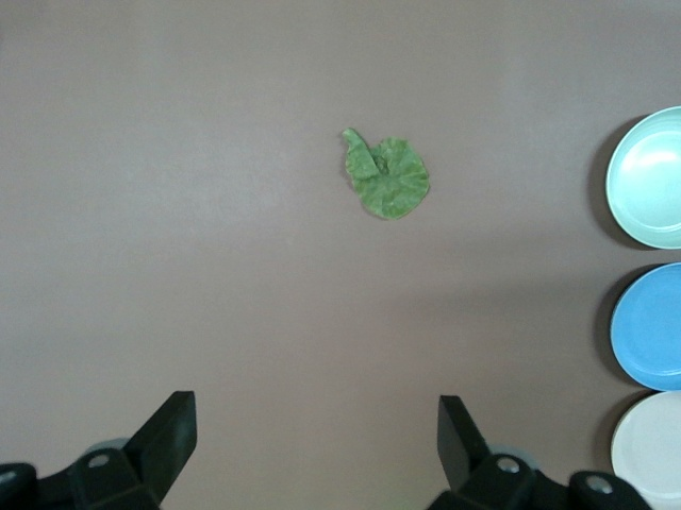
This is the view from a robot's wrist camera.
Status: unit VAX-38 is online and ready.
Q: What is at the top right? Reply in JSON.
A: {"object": "mint-green dish"}
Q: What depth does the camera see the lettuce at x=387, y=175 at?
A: 59.5 cm.
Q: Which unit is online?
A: The unit online is VAX-38.
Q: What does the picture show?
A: A green leaf lies on a plain grey-brown surface, with three round dishes along the right edge and black gripper parts at the bottom.
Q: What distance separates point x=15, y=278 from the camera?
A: 63.1 cm.
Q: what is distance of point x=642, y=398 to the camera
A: 62.3 cm.
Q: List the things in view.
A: In view are a green leaf, a mint-green dish, a blue dish, a white dish and black gripper parts.
